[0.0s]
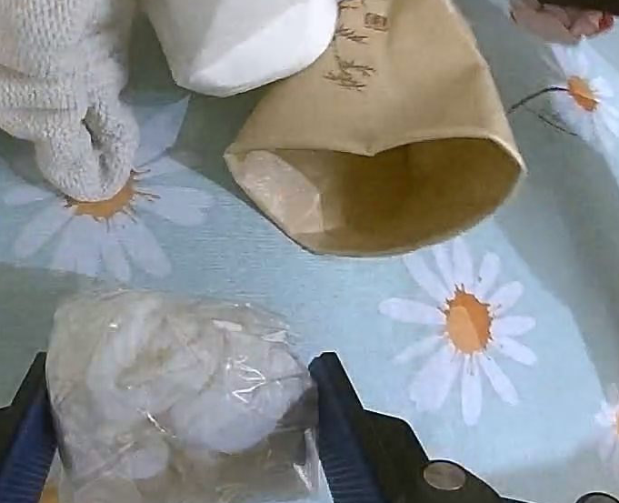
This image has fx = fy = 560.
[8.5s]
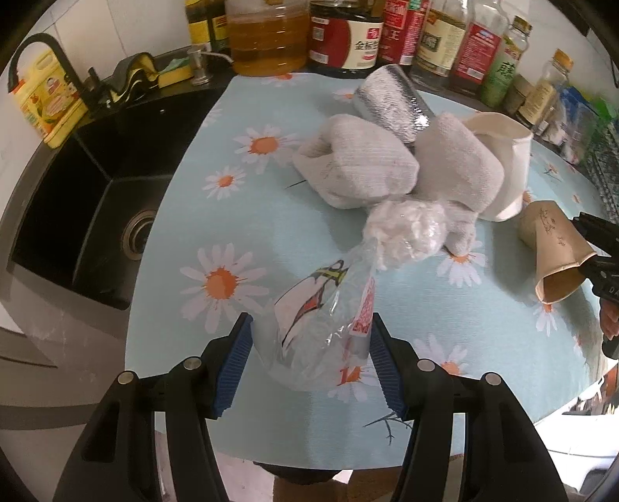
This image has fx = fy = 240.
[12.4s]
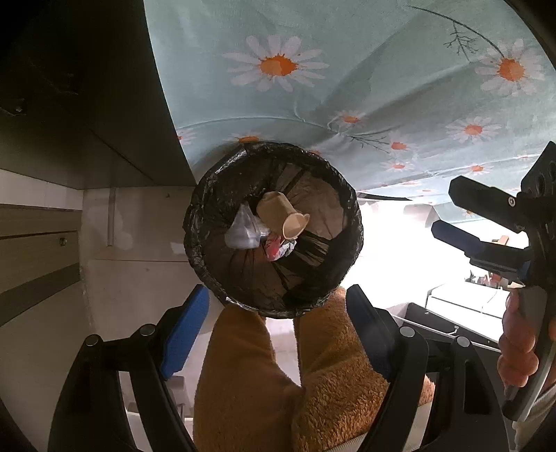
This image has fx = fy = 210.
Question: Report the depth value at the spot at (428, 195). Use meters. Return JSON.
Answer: {"result_m": 0.443}

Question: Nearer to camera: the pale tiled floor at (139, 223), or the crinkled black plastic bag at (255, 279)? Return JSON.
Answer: {"result": "crinkled black plastic bag"}

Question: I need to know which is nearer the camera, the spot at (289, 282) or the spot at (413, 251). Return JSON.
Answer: {"result": "spot at (289, 282)"}

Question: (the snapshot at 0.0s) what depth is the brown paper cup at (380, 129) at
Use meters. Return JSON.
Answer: {"result_m": 0.139}

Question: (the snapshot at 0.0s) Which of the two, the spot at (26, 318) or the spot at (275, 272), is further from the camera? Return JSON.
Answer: {"result": "spot at (275, 272)"}

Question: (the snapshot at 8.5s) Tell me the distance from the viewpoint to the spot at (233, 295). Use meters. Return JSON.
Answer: {"result_m": 0.155}

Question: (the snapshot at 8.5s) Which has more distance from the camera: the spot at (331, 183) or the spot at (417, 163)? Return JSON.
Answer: {"result": "spot at (331, 183)"}

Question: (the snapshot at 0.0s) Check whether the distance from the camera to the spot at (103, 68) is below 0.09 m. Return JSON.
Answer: {"result": false}

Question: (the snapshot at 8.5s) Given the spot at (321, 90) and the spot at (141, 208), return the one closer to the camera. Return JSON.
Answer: {"result": "spot at (321, 90)"}

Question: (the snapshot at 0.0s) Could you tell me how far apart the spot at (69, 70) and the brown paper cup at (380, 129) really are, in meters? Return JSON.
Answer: {"result_m": 0.077}

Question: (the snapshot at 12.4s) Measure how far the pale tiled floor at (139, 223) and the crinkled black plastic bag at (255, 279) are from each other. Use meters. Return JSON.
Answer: {"result_m": 0.586}

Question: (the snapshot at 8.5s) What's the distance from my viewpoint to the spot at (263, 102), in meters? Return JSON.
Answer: {"result_m": 0.240}

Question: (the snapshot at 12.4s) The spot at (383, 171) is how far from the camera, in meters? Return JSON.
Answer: {"result_m": 0.309}

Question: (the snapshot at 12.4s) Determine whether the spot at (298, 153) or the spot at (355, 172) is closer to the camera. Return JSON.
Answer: {"result": "spot at (298, 153)"}

